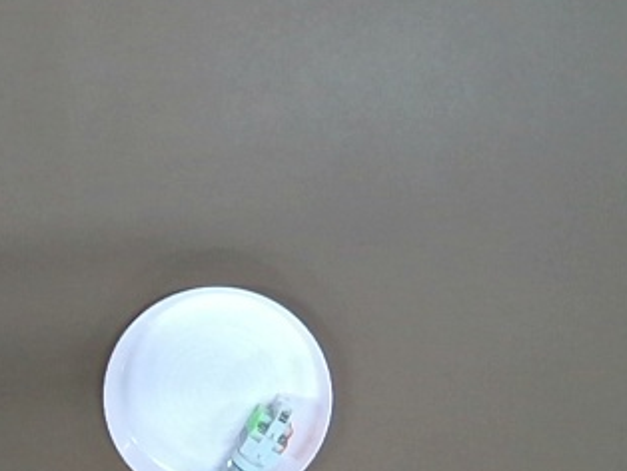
Input: Could you check if the spot at column 460, row 8 is closer to the camera than 100 cm? True or false?
Output: true
Input: What's the depth to the spot at column 344, row 418, in cm? Tell me briefly.
Output: Around 64.9 cm.
Input: So how far away from us is the spot at column 514, row 316 in this picture, in cm? Tell me briefly.
Output: About 65.3 cm.
Input: Tell me how far into the scene the spot at column 488, row 136 sits, measured from the camera. Answer in cm. Tell me briefly.
Output: Around 63.1 cm.
Input: Tell me the distance from the viewpoint to the spot at column 370, row 340. Answer in cm. Tell me briefly.
Output: Roughly 64.3 cm from the viewpoint.
Input: Tell me the distance from the viewpoint to the spot at column 360, row 242. Answer in cm. Answer in a sentence.
Output: The spot at column 360, row 242 sits about 63.1 cm away.
